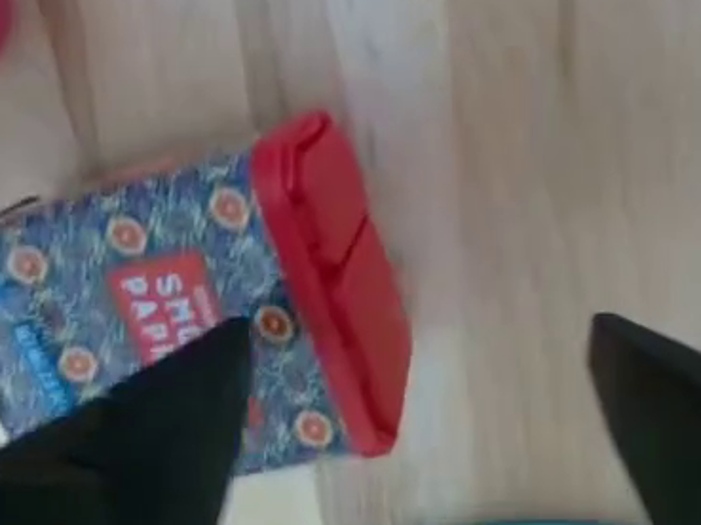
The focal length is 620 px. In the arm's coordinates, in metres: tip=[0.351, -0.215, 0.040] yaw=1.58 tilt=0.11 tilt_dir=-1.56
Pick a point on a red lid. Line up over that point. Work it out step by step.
Red lid: at (339, 290)
Going straight down, the gripper lands at: (421, 244)
Error right in the picture ≈ -0.015 m
Error up in the picture ≈ 0.007 m (measured parallel to the ground, though from here the point appears below the landing spot)
Picture right, in the arm's axes = (cos(yaw), sin(yaw)) = (cos(1.58), sin(1.58)) = (-0.009, 1.000)
Picture up, in the arm's axes = (-sin(yaw), cos(yaw)) = (-1.000, -0.009)
Move = error right × picture right + error up × picture up = -0.015 × (-0.009, 1.000) + 0.007 × (-1.000, -0.009) = (-0.007, -0.015) m
Goal = tip + move = (0.351, -0.215) + (-0.007, -0.015) = (0.344, -0.230) m
Length of the move = √((-0.007)² + (-0.015)²) = 0.017 m
Lined up before the move (within 0.02 m)? 0.017 < 0.02, so yes
